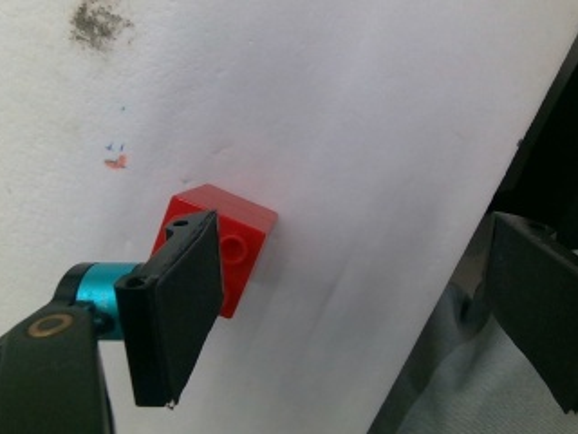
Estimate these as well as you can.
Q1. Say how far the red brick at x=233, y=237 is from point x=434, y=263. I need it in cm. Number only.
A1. 8.5

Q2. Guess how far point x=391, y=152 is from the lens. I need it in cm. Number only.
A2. 14.8

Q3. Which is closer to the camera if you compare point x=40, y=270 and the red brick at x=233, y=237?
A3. red brick at x=233, y=237

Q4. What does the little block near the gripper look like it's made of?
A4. Shiny plastic

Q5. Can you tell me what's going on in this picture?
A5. A black gripper with a teal-blue part reaches over a white surface, with a small red block beside one of its jaws. The surface has a dark smudge and a few small coloured marks, and there is grey fabric beyond its edge.

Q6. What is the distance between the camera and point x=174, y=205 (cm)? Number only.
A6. 9.9

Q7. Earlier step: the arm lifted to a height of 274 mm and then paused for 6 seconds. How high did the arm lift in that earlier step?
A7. The arm lifted to a height of 274 mm.

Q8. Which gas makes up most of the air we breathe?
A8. Nitrogen

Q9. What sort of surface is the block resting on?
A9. A white, slightly textured surface

